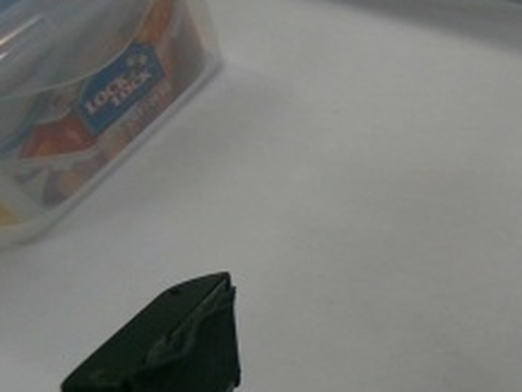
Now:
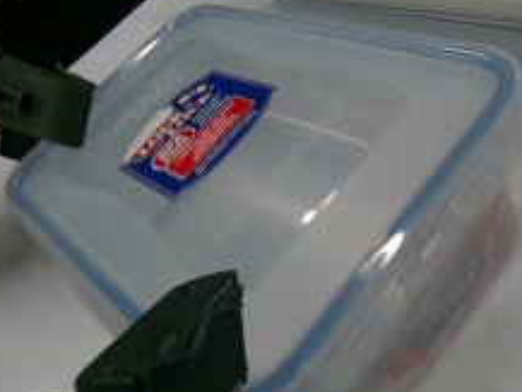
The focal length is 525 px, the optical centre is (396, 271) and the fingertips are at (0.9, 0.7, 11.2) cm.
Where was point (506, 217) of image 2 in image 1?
[184, 29]
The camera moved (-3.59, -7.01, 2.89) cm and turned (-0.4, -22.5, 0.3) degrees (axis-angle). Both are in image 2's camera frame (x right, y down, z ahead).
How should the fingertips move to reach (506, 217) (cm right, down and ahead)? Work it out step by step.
Same point in image 1: (184, 29)
Lens distortion: small
With the camera's turn undone = (184, 29) rotated by (0.4, 22.5, -0.3) degrees = (399, 43)
Disparity in y = 43 - 217 = -174 px
Pixels from centre = 43 - 271 = -228 px
Depth = (focal length · move down - pixels from centre · move ahead) / disparity = (525 · (-7.01) - (-228) · 2.89) / (-174) = (-3680.25 - (-658.92)) / (-174) = -3021.33 / (-174) = 17.4 cm
Right of the camera = (x - centre x) · depth / focal length = (506 - 396) · 17.4 / 525 = 3.6 cm
Down from the camera = (y - centre y) · depth / focal length = (217 - 271) · 17.4 / 525 = -1.8 cm
From the fingertips = (right, down, depth) - fingertips = (3.6, -1.8, 17.4) - (0.9, 0.7, 11.2) = (2.7, -2.5, 6.2) cm
Would the fingertips close on that exact spot? no
